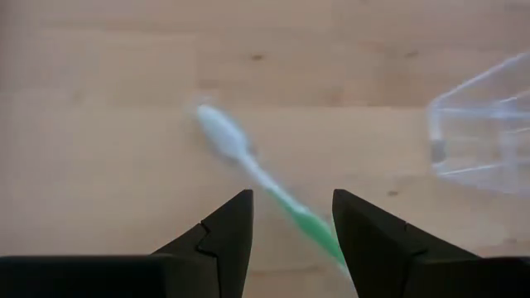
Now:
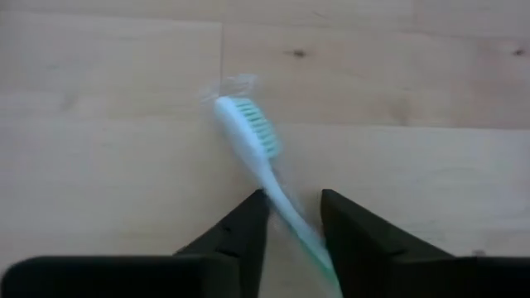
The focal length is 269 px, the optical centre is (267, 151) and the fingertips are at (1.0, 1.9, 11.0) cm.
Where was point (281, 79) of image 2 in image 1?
[244, 76]
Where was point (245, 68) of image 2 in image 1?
[215, 70]
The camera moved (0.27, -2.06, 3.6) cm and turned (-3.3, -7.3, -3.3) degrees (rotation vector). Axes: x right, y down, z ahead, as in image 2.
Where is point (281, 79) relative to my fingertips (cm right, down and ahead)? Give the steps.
In image 1: (244, 76)
Lens distortion: small
Corrected for the turn = (244, 76) rotated by (3.3, 7.3, 3.3) degrees = (283, 59)
Parallax in y = 59 - 79 = -20 px
Pixels from centre = 59 - 151 = -92 px
Depth = (focal length * move down - pixels from centre * move ahead) / parallax = (269 * (-2.06) - (-92) * 3.6) / (-20) = (-554.14 - (-331.2)) / (-20) = -222.94 / (-20) = 11.1 cm
Right of the camera = (x - centre x) * depth / focal length = (281 - 267) * 11.1 / 269 = 0.6 cm
Down from the camera = (y - centre y) * depth / focal length = (79 - 151) * 11.1 / 269 = -3.0 cm
From the fingertips = (right, down, depth) - fingertips = (0.6, -3.0, 11.1) - (1.0, 1.9, 11.0) = (-0.4, -4.9, 0.1) cm
Is that point where the fingertips would close? no
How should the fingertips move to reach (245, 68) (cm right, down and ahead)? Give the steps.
In image 1: (215, 70)
Lens distortion: small
Corrected for the turn = (215, 70) rotated by (3.3, 7.3, 3.3) degrees = (254, 52)
Parallax in y = 52 - 68 = -16 px
Pixels from centre = 52 - 151 = -99 px
Depth = (focal length * move down - pixels from centre * move ahead) / parallax = (269 * (-2.06) - (-99) * 3.6) / (-16) = (-554.14 - (-356.4)) / (-16) = -197.74 / (-16) = 12.4 cm
Right of the camera = (x - centre x) * depth / focal length = (245 - 267) * 12.4 / 269 = -1.0 cm
Down from the camera = (y - centre y) * depth / focal length = (68 - 151) * 12.4 / 269 = -3.8 cm
From the fingertips = (right, down, depth) - fingertips = (-1.0, -3.8, 12.4) - (1.0, 1.9, 11.0) = (-2.0, -5.7, 1.4) cm
Is that point where the fingertips would close? no
